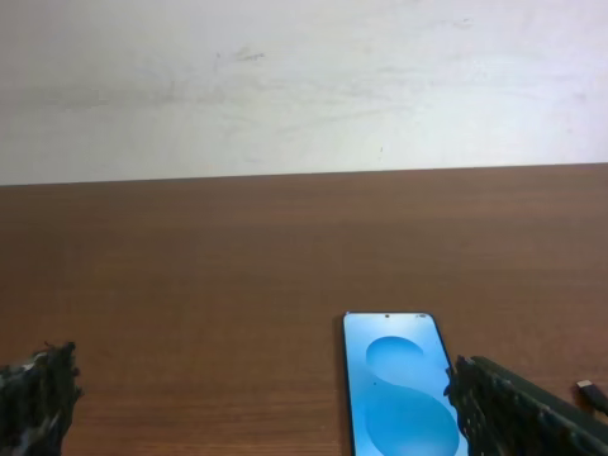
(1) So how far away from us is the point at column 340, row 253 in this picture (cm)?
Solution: 43.9 cm
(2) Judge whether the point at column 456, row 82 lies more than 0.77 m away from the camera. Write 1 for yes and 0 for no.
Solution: 0
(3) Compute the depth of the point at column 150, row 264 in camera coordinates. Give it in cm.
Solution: 42.5 cm
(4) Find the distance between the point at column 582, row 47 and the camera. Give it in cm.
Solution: 55.7 cm
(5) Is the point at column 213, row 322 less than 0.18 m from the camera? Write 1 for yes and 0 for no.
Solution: 0
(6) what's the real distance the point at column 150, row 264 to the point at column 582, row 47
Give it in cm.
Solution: 60.3 cm
